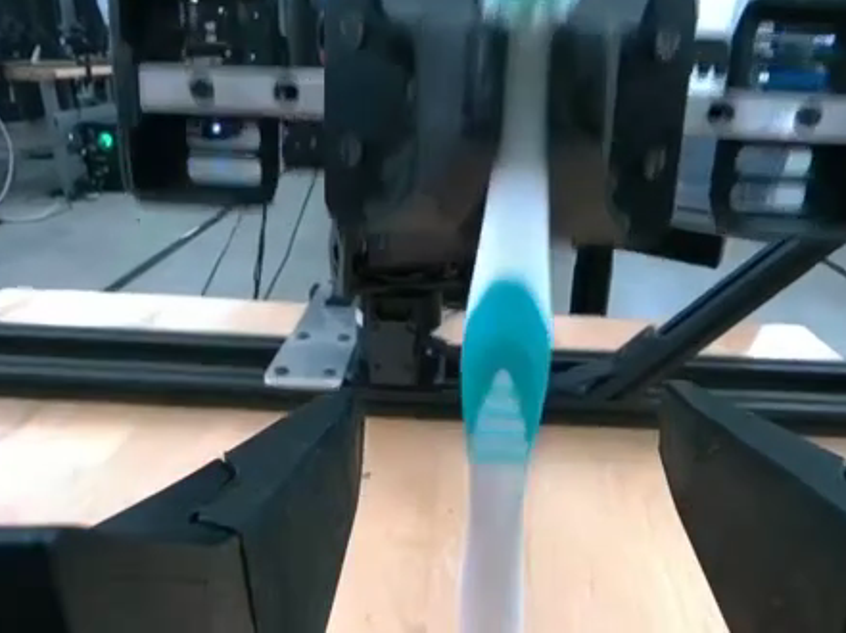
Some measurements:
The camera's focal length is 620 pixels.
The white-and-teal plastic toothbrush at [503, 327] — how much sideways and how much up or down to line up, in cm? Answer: 0.3 centimeters left, 2.1 centimeters up.
